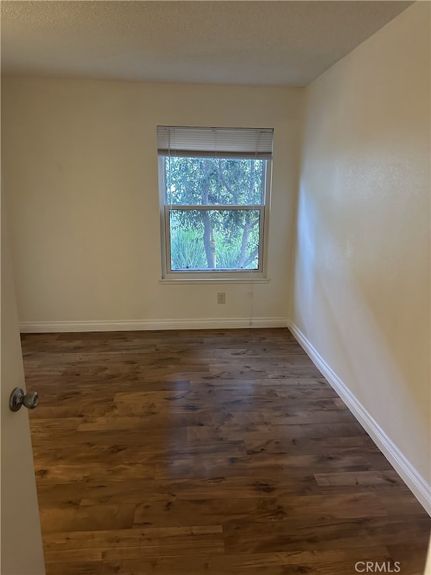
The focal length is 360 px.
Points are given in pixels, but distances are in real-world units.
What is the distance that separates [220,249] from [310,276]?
99cm

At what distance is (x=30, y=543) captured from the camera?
107 centimetres

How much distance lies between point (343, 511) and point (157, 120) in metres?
3.29

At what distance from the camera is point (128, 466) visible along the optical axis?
193cm

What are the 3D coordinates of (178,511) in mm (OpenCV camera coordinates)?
(-172, 1032, 1669)

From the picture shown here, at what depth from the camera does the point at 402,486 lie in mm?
1820

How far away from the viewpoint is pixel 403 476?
6.10 ft

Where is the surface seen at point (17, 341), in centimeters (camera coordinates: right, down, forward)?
(-54, 15, 98)

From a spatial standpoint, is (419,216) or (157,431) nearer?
(419,216)

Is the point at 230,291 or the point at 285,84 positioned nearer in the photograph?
the point at 285,84

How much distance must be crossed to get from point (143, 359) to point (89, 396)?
2.11 ft

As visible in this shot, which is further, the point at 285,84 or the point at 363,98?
the point at 285,84

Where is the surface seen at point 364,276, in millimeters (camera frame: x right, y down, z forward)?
(933, -72, 2262)

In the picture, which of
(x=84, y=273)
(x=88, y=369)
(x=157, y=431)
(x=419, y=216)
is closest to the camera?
(x=419, y=216)

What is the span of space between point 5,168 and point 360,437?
12.2ft

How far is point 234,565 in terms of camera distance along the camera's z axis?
1.44m

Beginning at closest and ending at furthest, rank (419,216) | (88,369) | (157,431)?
(419,216) < (157,431) < (88,369)

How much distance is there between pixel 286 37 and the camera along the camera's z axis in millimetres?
2203

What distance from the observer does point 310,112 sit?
3.19m

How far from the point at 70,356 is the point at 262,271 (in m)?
2.06

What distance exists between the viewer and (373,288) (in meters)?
2.16

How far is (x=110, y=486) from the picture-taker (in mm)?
1809

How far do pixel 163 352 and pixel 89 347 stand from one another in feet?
2.42
